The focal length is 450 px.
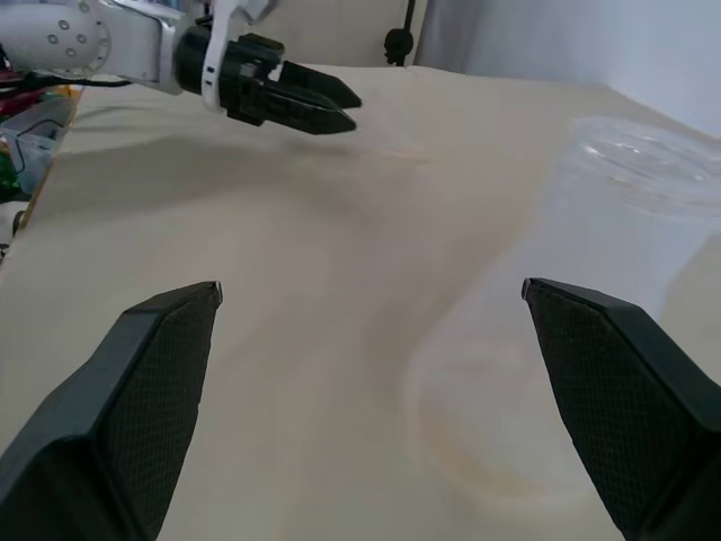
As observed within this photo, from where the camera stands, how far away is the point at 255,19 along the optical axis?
33.4 centimetres

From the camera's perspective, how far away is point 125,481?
0.060m

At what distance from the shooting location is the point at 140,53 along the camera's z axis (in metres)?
0.318

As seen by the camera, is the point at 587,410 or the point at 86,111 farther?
the point at 86,111

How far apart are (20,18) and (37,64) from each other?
0.028 metres

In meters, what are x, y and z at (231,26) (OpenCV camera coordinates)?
(-0.089, -0.177, 0.320)

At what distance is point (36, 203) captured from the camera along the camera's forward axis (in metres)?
0.304

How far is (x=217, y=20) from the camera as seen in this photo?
0.317 metres

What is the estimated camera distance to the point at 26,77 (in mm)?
307

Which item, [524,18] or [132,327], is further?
[524,18]

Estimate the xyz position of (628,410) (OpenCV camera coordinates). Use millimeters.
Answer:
(41, 21, 66)

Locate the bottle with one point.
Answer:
(587, 283)

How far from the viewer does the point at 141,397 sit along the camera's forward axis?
6.3 cm

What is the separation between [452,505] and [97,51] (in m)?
0.350

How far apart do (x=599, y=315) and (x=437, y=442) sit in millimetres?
132

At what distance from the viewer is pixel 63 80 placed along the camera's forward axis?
0.323 m

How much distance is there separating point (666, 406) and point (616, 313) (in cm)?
1.8

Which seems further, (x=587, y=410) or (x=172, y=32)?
(x=172, y=32)
